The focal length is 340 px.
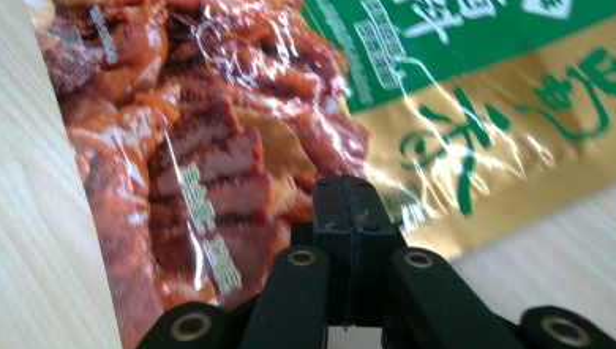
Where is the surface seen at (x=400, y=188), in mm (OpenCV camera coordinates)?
(36, 6, 133)

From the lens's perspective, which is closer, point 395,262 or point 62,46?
point 395,262

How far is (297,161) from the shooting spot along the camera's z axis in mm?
135

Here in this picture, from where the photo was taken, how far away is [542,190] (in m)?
0.13

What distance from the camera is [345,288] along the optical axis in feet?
0.25

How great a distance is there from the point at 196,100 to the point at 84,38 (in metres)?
0.06

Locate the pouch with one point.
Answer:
[232, 146]

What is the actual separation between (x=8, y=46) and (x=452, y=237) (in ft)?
0.64

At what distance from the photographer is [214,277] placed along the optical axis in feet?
0.39

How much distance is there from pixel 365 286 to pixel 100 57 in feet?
0.46

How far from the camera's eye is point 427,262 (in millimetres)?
71

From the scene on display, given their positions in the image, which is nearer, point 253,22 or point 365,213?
point 365,213

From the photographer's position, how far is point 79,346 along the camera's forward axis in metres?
0.11

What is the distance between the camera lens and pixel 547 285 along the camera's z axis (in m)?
0.12

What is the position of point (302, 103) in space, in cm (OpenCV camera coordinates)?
(-0.2, -2.9, 14.0)

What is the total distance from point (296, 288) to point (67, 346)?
98mm

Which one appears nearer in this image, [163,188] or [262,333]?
[262,333]

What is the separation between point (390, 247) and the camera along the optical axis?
7.6 cm
